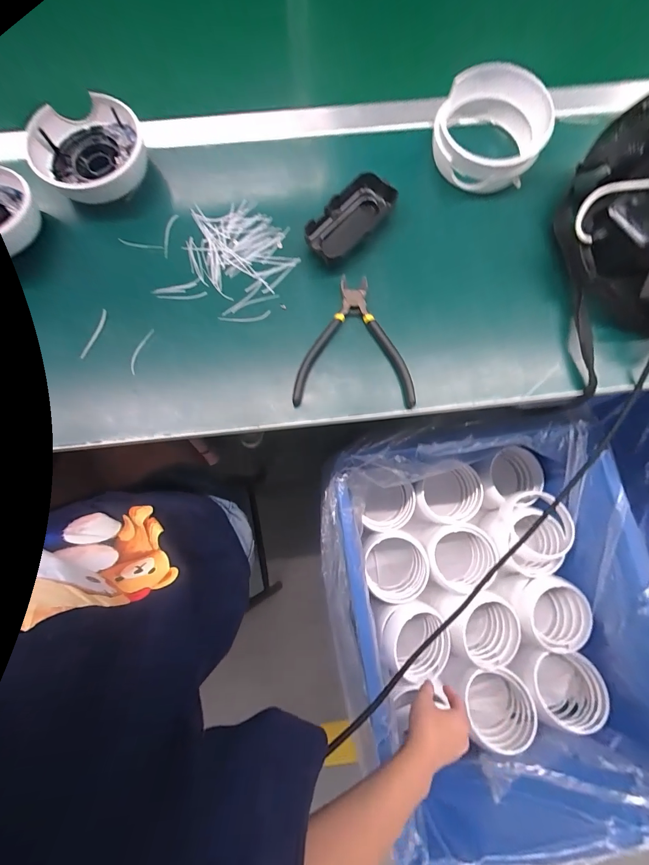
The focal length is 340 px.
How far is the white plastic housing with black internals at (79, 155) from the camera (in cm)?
37.2
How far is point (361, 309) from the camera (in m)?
0.341
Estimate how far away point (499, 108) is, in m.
0.355
